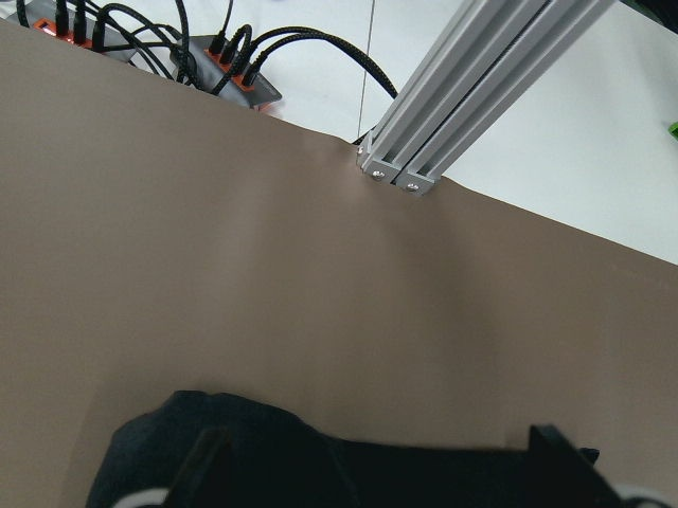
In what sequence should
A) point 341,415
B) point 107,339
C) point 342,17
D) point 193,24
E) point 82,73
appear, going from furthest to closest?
point 342,17
point 193,24
point 82,73
point 341,415
point 107,339

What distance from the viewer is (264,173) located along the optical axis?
1.272 ft

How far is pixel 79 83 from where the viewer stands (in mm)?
357

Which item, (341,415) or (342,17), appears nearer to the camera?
(341,415)

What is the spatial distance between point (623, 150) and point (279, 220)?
2.226 ft

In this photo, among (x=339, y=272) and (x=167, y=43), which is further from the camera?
(x=167, y=43)

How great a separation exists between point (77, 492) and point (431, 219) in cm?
32.5

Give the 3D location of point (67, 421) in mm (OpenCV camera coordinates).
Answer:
(-144, 88, 261)

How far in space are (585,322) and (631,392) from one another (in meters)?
0.072

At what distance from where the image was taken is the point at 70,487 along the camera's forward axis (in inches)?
9.74

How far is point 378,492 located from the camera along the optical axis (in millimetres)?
310

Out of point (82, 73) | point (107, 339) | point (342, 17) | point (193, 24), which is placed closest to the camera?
point (107, 339)

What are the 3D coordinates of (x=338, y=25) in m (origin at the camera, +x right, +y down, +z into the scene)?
(-0.001, -0.300, 0.641)

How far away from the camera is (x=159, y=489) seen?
249 mm

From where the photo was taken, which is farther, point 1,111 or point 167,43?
point 167,43

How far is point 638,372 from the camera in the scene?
46.0cm

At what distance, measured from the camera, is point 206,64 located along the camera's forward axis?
0.472 metres

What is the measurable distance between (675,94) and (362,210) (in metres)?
0.934

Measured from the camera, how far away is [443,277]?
0.415m

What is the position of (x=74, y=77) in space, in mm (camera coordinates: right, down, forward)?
(-192, -130, 357)

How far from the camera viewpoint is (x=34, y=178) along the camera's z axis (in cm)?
31.5

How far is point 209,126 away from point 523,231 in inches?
12.11

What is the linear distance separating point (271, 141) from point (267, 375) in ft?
0.629
